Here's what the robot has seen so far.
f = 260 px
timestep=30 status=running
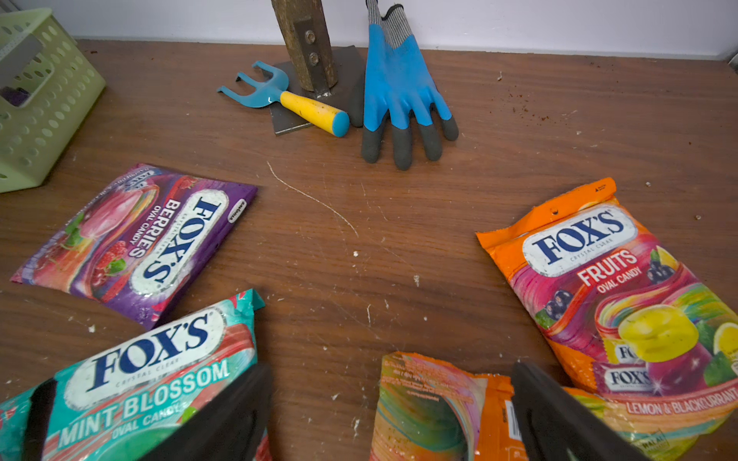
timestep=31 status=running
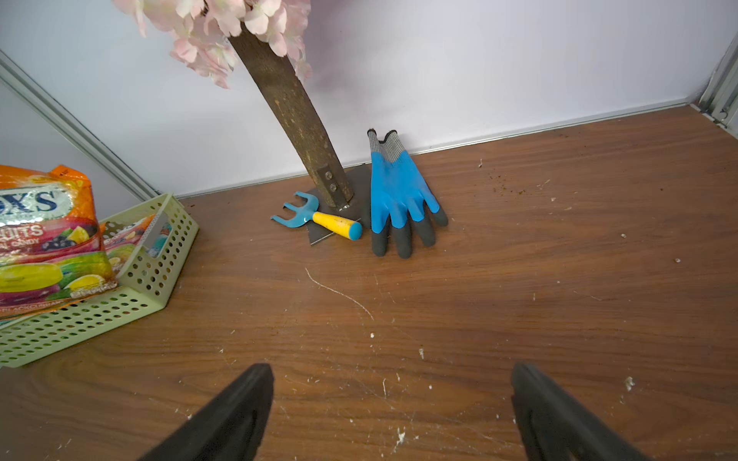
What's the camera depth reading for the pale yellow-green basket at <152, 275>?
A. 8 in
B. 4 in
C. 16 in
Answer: C
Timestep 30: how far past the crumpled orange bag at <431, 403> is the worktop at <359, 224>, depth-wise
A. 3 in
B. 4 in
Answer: B
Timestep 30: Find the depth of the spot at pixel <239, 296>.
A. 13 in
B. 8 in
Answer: B
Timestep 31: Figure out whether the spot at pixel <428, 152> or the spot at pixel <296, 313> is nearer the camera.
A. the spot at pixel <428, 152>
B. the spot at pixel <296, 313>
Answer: B
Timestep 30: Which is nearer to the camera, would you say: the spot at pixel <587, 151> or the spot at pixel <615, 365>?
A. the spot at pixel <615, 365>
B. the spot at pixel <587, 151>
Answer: A
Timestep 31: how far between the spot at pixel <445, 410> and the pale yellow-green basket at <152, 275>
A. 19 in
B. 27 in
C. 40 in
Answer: A
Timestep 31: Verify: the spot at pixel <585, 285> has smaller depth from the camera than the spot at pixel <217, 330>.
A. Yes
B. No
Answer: A
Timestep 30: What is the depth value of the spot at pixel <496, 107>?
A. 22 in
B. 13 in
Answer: B
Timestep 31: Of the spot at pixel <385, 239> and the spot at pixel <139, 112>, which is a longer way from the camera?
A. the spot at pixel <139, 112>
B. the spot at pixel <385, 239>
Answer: A
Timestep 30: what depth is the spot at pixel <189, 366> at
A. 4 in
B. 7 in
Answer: B
